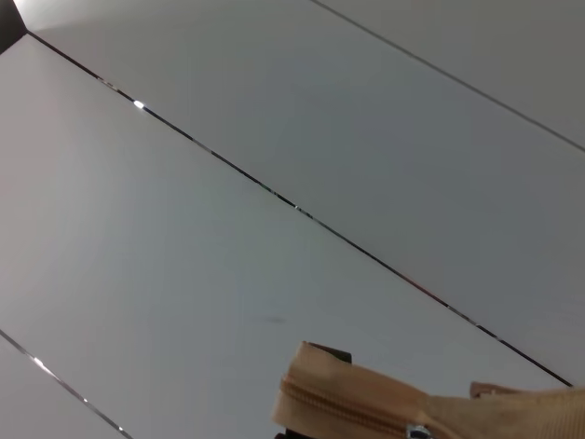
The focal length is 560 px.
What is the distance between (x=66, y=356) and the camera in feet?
2.564

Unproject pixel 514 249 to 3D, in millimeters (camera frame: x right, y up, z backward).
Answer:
(251, -34, -636)

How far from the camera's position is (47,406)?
2.468 feet

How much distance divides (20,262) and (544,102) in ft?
2.379

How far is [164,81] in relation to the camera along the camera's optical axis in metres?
0.852

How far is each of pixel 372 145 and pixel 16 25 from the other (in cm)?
79.0

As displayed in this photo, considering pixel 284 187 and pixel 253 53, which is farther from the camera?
pixel 284 187

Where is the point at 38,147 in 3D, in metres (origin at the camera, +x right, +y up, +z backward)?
(-0.406, 0.115, -0.917)

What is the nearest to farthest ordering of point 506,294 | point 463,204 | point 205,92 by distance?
1. point 463,204
2. point 506,294
3. point 205,92

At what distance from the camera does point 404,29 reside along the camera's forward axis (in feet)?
1.644

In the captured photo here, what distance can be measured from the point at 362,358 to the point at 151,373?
0.957 feet

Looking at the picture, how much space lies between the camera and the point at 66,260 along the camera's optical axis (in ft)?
2.753

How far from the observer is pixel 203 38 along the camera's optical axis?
71.0cm

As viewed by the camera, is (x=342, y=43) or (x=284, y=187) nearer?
(x=342, y=43)

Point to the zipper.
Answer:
(350,406)

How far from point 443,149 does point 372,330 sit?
326 millimetres

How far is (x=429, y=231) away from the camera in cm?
71.5

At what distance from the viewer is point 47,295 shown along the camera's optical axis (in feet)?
2.678
